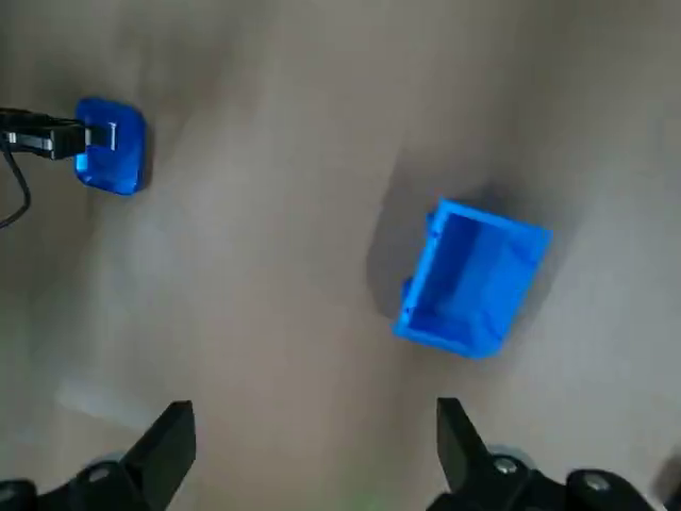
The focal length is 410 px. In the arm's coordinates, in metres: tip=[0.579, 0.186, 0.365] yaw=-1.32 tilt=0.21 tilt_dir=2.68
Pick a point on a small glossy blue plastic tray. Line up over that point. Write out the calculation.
Small glossy blue plastic tray: at (481, 258)
Going straight down, the gripper lands at: (377, 221)
Offset right in the image ≈ 0.122 m
Offset up in the image ≈ -0.042 m
Image right, in the arm's axes = (cos(yaw), sin(yaw)) = (cos(-1.32), sin(-1.32)) = (0.248, -0.969)
Image up, in the arm's axes = (-sin(yaw), cos(yaw)) = (0.969, 0.248)
Move = offset right * image right + offset up * image up = 0.122 * (0.248, -0.969) + (-0.042) * (0.969, 0.248) = (-0.010, -0.129) m
Goal = tip + move = (0.579, 0.186) + (-0.010, -0.129) = (0.569, 0.057) m
Length of the move = sqrt((-0.010)^2 + (-0.129)^2) = 0.129 m
Lined up before the move (within 0.02 m)? 0.129 >= 0.02, so no
